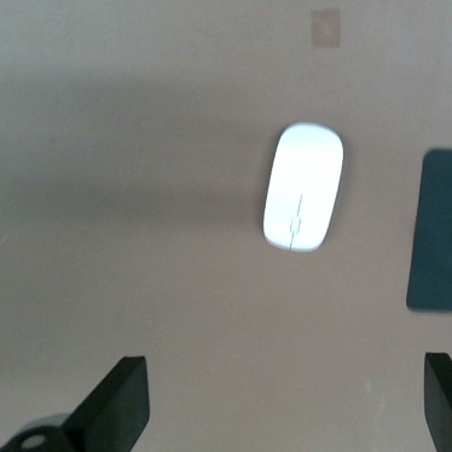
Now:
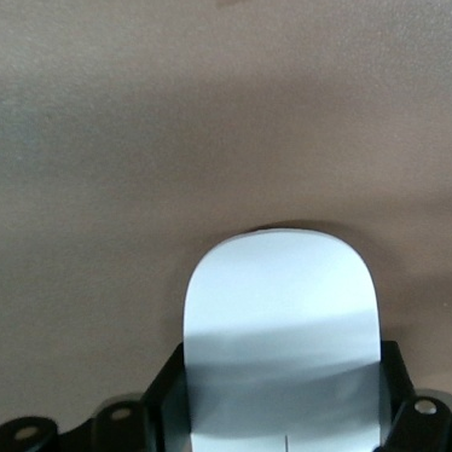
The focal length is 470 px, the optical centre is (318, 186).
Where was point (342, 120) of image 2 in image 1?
[343, 92]
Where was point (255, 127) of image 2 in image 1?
[313, 87]
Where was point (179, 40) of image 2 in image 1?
[296, 53]
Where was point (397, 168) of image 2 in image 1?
[358, 113]
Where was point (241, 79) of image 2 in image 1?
[312, 70]
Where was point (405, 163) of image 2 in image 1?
[361, 112]
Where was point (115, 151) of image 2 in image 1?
[264, 84]
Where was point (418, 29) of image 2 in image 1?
[375, 68]
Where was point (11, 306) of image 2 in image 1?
[210, 130]
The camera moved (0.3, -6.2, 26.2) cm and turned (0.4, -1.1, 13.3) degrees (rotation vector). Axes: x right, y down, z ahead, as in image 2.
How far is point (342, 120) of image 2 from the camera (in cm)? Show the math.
Match in image 1: (343, 92)
Lens distortion: small
With the camera's turn undone = (343, 92) rotated by (-0.4, 1.1, -13.3) degrees = (330, 91)
Parallax in y = 91 - 120 = -29 px
Pixels from centre = 91 - 186 = -95 px
Depth = (focal length * move down - pixels from centre * move ahead) / parallax = (470 * (-6.2) - (-95) * 26.2) / (-29) = (-2914 - (-2489)) / (-29) = -425 / (-29) = 14.7 cm
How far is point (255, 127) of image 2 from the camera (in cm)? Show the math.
Match in image 1: (313, 87)
Lens distortion: small
With the camera's turn undone = (313, 87) rotated by (-0.4, 1.1, -13.3) degrees = (300, 93)
Parallax in x = 300 - 255 = 45 px
Pixels from centre = 300 - 318 = -18 px
Depth = (focal length * move right - pixels from centre * move ahead) / parallax = (470 * 0.3 - (-18) * 26.2) / 45 = (141 - (-471.6)) / 45 = 612.6 / 45 = 13.6 cm
